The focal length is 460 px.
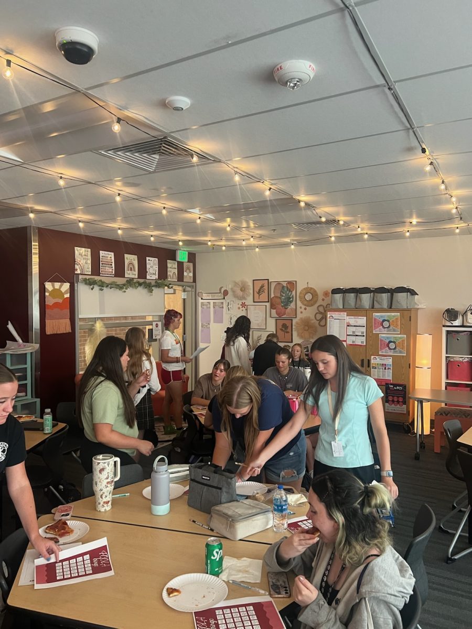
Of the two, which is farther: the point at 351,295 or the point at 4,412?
the point at 351,295

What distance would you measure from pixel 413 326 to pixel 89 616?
22.1ft

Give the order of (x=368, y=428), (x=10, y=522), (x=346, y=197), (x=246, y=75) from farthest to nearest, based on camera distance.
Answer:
(x=346, y=197)
(x=10, y=522)
(x=368, y=428)
(x=246, y=75)

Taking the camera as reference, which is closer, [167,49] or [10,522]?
[167,49]

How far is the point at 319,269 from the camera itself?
8.51 metres

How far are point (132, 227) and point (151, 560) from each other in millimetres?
5403

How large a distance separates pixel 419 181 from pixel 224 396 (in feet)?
9.35

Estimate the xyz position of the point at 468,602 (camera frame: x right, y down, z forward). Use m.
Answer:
(1.49, 1.85, 2.94)

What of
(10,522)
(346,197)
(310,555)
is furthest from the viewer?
(346,197)

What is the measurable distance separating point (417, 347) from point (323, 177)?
4215 mm

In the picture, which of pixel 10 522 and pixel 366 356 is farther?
pixel 366 356

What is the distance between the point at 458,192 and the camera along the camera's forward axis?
4.67 meters

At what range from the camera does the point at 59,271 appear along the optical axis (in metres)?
6.81

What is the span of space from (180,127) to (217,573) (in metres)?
2.55

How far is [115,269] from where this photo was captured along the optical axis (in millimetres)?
7754

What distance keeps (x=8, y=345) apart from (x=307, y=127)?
16.3 feet

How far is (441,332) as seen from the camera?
7.56m

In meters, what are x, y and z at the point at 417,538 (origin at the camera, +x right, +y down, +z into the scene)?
(0.73, 0.91, 1.85)

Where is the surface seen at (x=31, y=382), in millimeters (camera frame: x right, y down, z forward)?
(-2831, 946, 6324)

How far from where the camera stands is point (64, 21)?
1882 millimetres

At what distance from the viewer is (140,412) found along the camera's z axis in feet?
17.2

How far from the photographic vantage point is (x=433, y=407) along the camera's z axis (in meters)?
7.50

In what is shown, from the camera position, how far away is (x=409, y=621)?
4.98 feet
